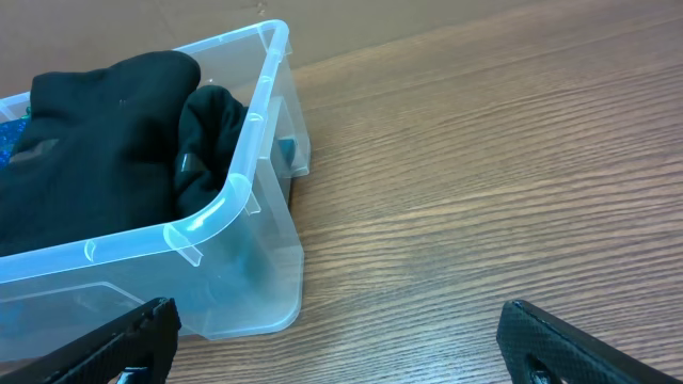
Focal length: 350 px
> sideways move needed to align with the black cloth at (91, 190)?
left: 14.5 centimeters
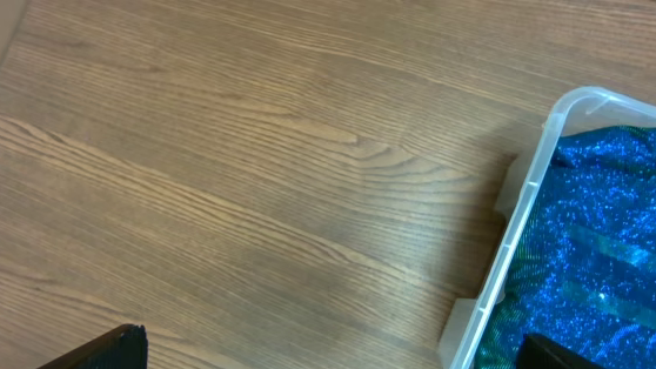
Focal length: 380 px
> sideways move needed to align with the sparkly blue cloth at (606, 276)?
right: 20.7 centimeters
